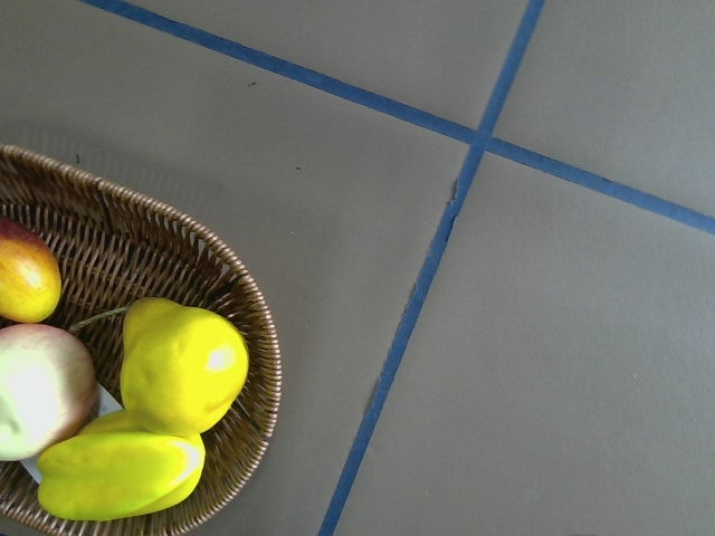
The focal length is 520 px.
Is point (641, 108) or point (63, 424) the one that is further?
point (641, 108)

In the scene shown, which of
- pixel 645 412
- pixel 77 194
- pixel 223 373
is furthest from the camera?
pixel 645 412

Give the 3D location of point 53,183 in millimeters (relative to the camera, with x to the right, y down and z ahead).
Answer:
(-195, -53, 330)

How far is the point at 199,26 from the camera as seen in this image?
35.0cm

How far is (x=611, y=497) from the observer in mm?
361

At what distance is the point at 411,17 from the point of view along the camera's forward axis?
0.342 metres

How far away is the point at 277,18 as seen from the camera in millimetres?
347

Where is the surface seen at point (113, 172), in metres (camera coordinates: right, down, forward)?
(-0.171, -0.065, 0.360)

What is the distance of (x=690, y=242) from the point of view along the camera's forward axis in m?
0.345

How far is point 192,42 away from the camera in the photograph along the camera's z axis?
0.351m

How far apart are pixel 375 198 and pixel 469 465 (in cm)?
19.9

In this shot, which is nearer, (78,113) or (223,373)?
(223,373)

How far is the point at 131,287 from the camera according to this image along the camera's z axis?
35.6 centimetres

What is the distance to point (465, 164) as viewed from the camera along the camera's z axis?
34.8 cm

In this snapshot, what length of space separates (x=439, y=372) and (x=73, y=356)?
0.790ft

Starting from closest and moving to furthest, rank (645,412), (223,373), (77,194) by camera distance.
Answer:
(223,373), (77,194), (645,412)

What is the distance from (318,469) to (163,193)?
0.735ft

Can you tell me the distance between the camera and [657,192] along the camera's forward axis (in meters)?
0.343

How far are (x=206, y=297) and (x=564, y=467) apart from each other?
276mm

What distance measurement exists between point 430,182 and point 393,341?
11.2cm

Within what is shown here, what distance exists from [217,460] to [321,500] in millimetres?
82

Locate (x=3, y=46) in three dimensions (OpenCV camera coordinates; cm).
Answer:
(-24.8, -15.4, 35.8)
